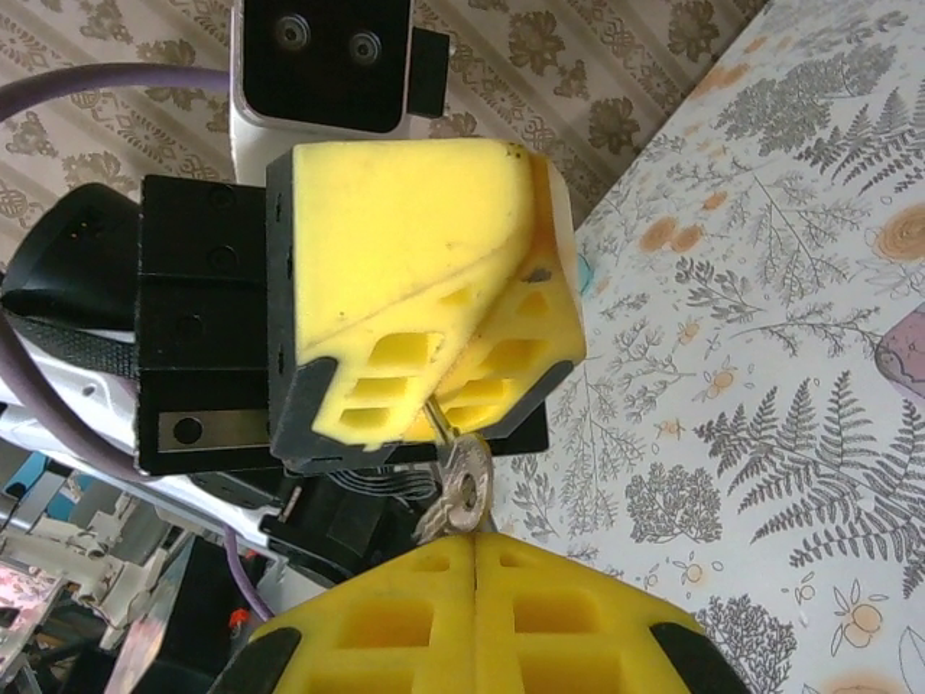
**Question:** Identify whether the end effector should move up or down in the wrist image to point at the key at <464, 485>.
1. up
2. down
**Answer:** 1

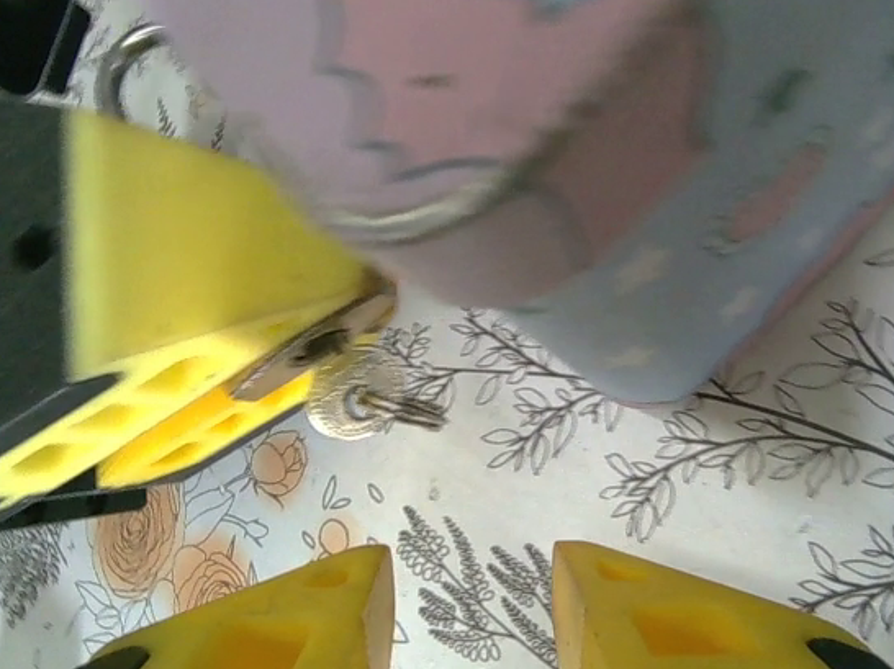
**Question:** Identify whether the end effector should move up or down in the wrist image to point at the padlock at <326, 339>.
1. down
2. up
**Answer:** 2

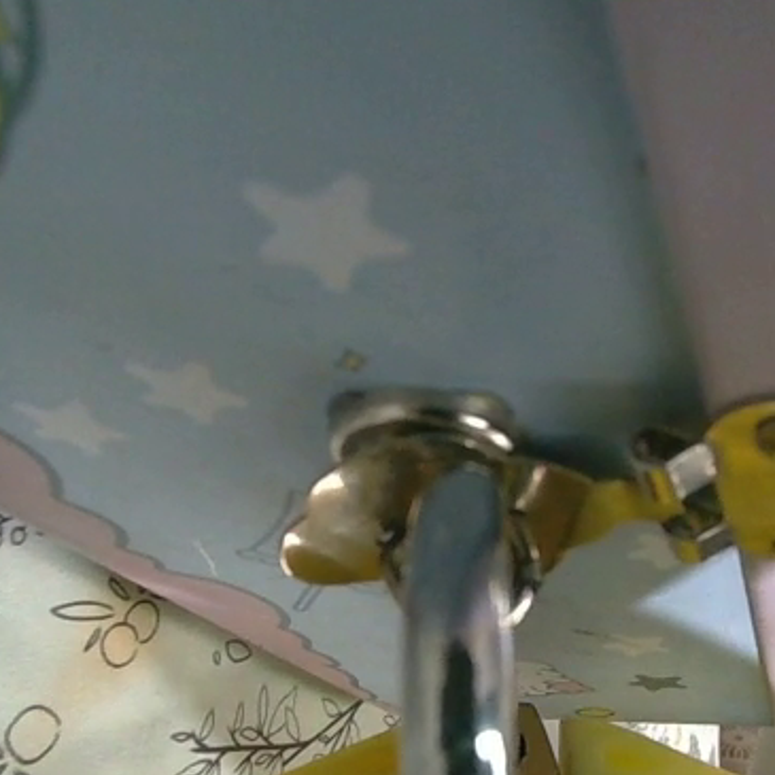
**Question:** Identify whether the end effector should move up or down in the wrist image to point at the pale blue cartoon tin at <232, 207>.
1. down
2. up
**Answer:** 2

